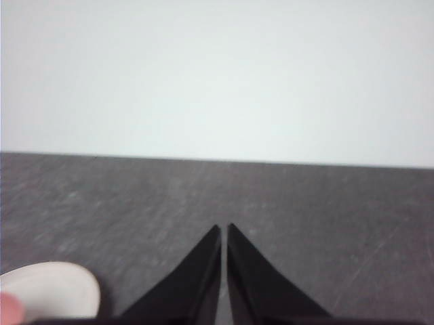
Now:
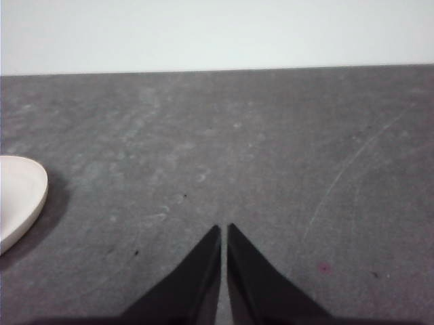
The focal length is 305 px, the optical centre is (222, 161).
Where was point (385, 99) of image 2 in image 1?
[384, 210]
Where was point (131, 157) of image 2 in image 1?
[163, 264]
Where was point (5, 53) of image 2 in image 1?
[53, 137]
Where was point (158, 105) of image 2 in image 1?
[185, 202]
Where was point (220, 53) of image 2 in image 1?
[239, 147]
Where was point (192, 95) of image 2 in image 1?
[214, 191]
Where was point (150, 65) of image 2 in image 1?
[178, 153]
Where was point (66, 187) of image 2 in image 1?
[110, 295]
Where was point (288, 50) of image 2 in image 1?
[299, 148]
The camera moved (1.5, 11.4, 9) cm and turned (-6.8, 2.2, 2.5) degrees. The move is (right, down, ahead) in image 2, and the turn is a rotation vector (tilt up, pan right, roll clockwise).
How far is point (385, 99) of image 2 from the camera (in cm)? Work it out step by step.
Same point in image 1: (384, 210)
Lens distortion: small
With the camera's turn undone = (384, 210) rotated by (6.8, -2.2, -2.5) degrees = (369, 166)
Parallax in y = 166 − 99 = 67 px
Pixels from centre = 166 − 161 = 5 px
Depth = (focal length × move down − pixels from centre × move ahead) ÷ parallax = (305 × 11.4 − 5 × 9) ÷ 67 = (3477 − 45) ÷ 67 = 3432 ÷ 67 = 51.2 cm
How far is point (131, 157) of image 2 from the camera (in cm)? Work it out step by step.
Same point in image 1: (163, 264)
Lens distortion: small
With the camera's turn undone = (163, 264) rotated by (6.8, -2.2, -2.5) degrees = (157, 228)
Parallax in y = 228 − 157 = 71 px
Pixels from centre = 228 − 161 = 67 px
Depth = (focal length × move down − pixels from centre × move ahead) ÷ parallax = (305 × 11.4 − 67 × 9) ÷ 71 = (3477 − 603) ÷ 71 = 2874 ÷ 71 = 40.5 cm
